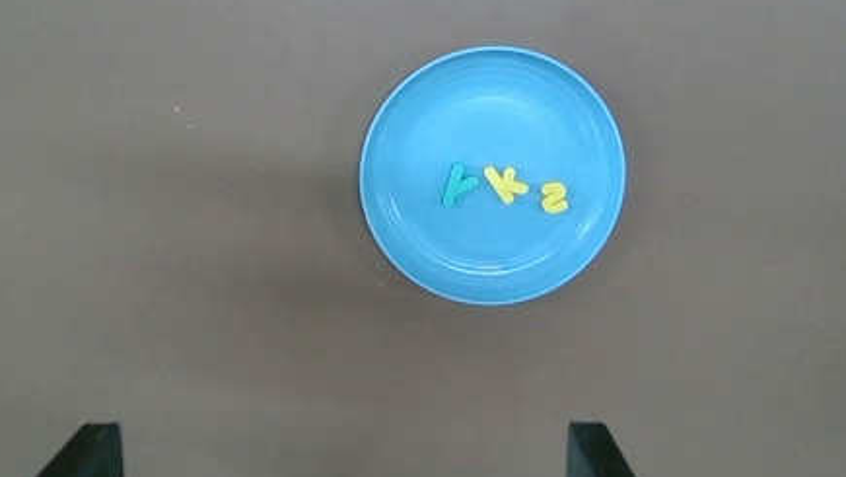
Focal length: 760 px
Input: If the gripper moves 0.69 metres in the direction it points, is it still short of the blue plate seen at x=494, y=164, or not?
Output: no
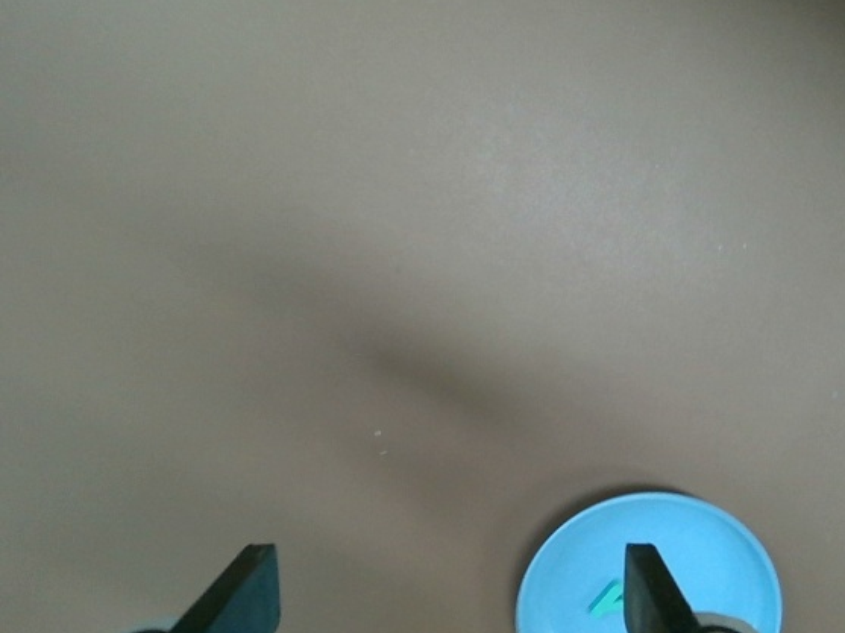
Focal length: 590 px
Input: If the gripper moves 0.1 metres in the direction it points, is it still short of the blue plate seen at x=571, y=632, or not?
Output: yes
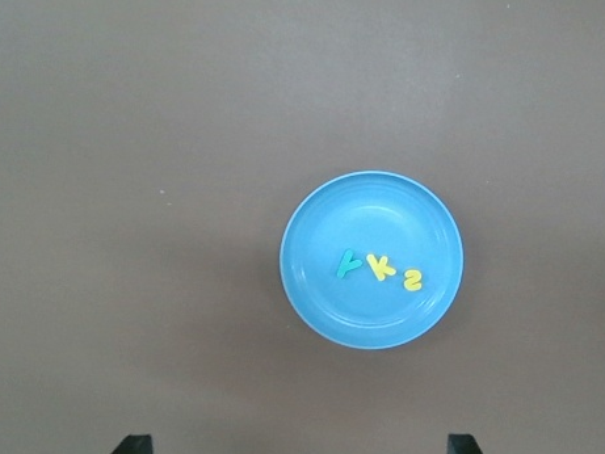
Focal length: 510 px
Input: If the gripper moves 0.7 metres in the direction it points, is it still short of the blue plate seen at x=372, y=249, or not?
Output: no
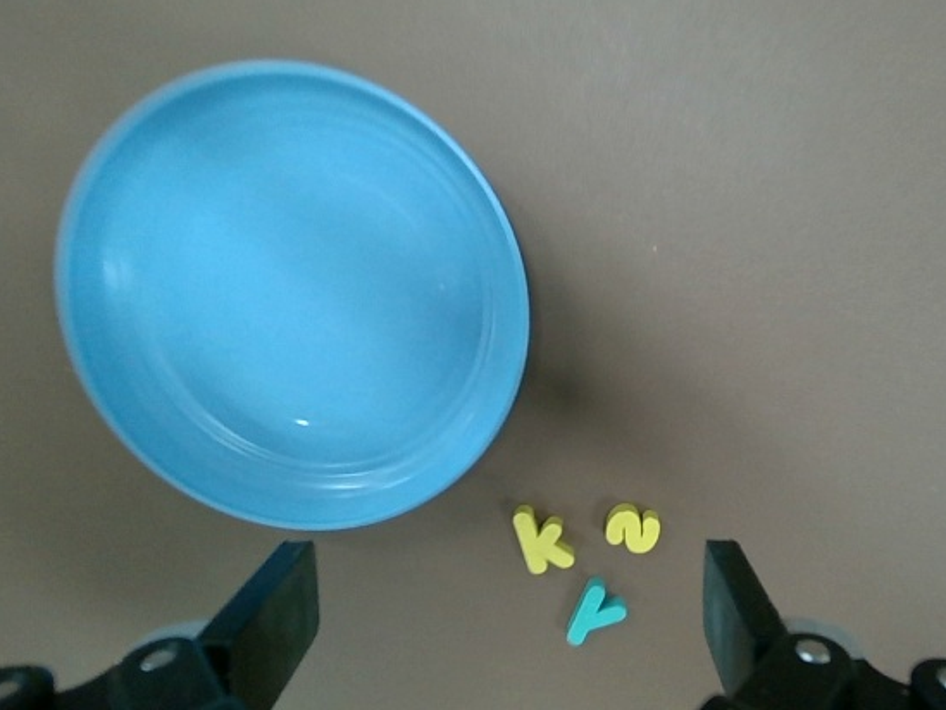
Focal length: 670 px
Input: If the gripper moves 0.29 metres in the direction it points, is it still short of the blue plate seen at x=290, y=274, or not?
Output: no
